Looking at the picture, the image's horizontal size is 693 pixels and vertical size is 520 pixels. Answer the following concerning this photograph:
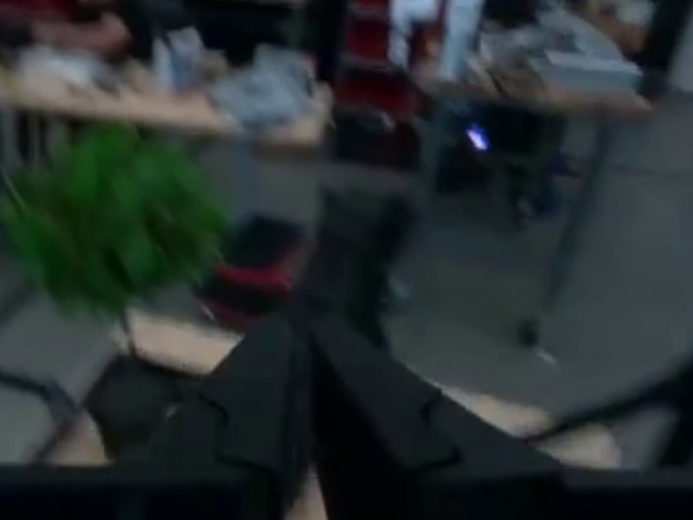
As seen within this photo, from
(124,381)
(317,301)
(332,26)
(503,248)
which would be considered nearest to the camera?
(317,301)

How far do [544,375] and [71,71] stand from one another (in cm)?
222.2

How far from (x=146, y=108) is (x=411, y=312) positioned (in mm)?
1361

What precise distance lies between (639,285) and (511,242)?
61.5 centimetres

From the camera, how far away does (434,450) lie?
64 mm

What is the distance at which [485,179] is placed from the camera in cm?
361.9

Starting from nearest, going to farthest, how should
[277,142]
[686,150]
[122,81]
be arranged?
[277,142], [122,81], [686,150]

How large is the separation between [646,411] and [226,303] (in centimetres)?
183.3

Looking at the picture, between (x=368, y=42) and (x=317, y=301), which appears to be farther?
(x=368, y=42)

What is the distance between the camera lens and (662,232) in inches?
155.49

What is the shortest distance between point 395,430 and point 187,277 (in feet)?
1.844

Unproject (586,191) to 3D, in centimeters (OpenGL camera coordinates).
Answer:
(89.7, 26.5, -257.5)

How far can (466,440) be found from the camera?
0.219 feet

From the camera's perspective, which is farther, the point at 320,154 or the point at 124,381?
the point at 320,154

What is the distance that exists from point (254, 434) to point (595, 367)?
277.5cm

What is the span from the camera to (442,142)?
2629 millimetres

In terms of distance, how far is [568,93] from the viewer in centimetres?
231.6

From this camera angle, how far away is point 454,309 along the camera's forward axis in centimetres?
284.0

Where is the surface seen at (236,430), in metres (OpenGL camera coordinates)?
(-0.012, -0.018, -0.066)

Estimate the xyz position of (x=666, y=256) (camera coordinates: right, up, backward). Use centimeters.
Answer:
(167.2, 2.5, -365.2)

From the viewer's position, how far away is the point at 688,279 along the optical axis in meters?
3.449

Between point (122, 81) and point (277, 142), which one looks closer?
point (277, 142)

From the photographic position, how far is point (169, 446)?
6.2cm
